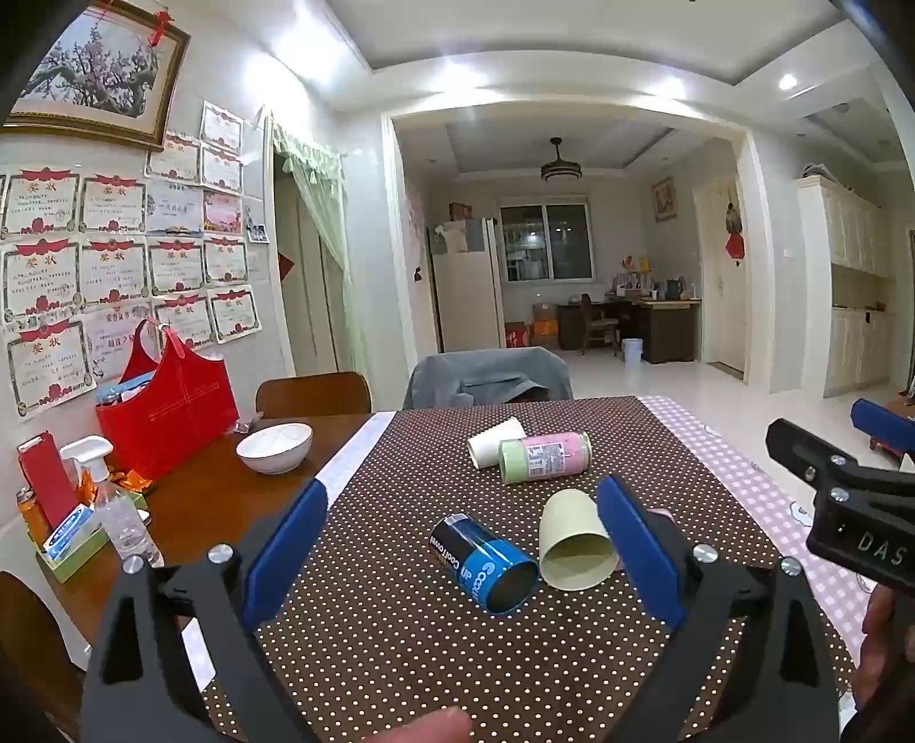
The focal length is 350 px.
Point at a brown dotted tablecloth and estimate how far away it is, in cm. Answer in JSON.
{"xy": [400, 628], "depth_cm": 27.5}
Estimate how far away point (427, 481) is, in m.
0.551
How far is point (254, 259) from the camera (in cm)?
129.2
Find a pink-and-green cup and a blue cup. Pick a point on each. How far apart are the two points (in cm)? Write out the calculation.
Pink-and-green cup: at (544, 455), depth ≈ 48.8 cm
Blue cup: at (484, 562), depth ≈ 28.7 cm
Offset in the image plane ≈ 11.5 cm
Depth offset = 48.8 − 28.7 = 20.1 cm
Straight-line distance = √(offset in the image plane² + depth offset²) = √(11.5² + 20.1²) = 23.2 cm
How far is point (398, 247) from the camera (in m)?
2.359
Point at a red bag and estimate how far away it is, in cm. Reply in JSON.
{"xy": [166, 400], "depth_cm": 63.3}
